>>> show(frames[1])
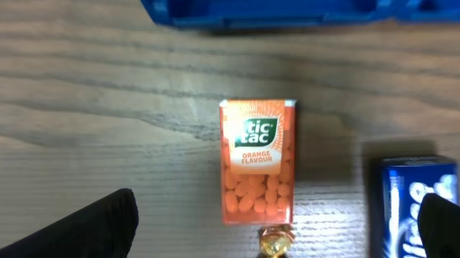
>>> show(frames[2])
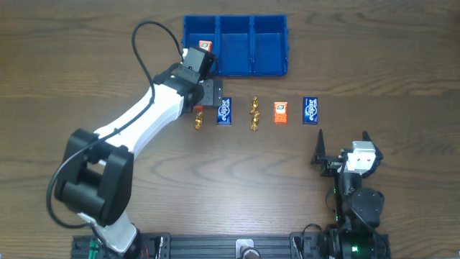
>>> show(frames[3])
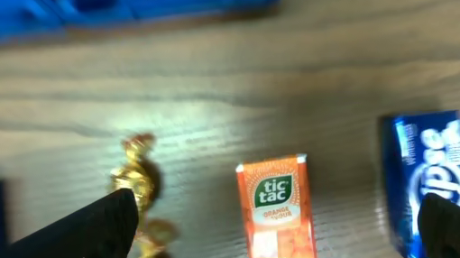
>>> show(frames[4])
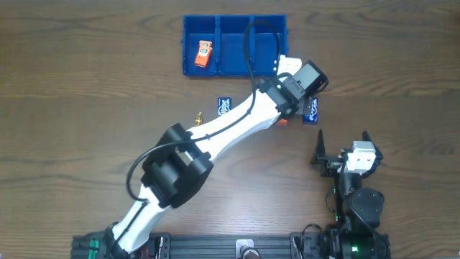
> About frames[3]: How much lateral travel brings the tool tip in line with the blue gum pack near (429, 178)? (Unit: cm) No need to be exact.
Right 8 centimetres
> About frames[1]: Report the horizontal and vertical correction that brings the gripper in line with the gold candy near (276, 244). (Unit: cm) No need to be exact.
Right 0 centimetres, then down 6 centimetres
